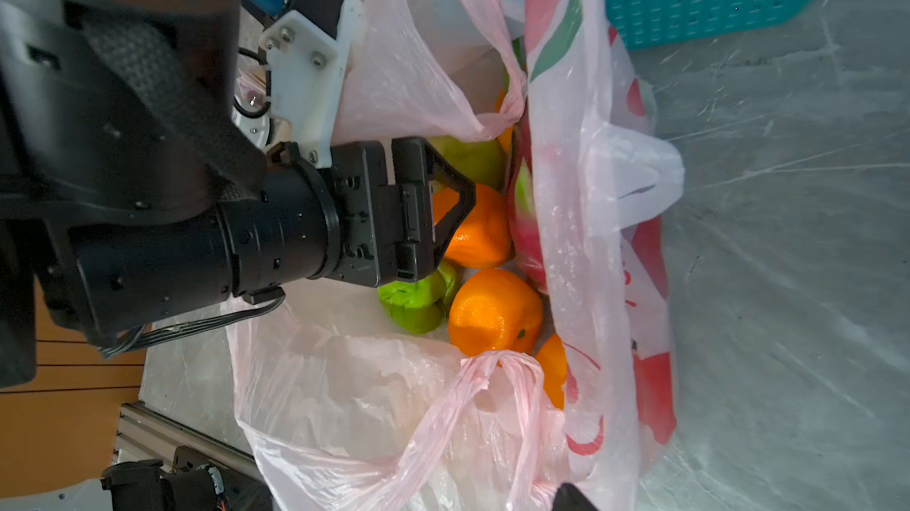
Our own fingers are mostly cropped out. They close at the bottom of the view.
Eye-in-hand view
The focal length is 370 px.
> Looking at this frame, how far are the fingertips from the teal basket @ column 654, row 22? A rough figure will do.
Looks like 32 centimeters.
> Left of the end effector or right of it, where's the round orange toy tangerine @ column 497, row 308?
For the round orange toy tangerine @ column 497, row 308, it's right.
> The round orange toy tangerine @ column 497, row 308: still ahead of the fingertips after they advance 10 centimeters in the direction they face?
yes
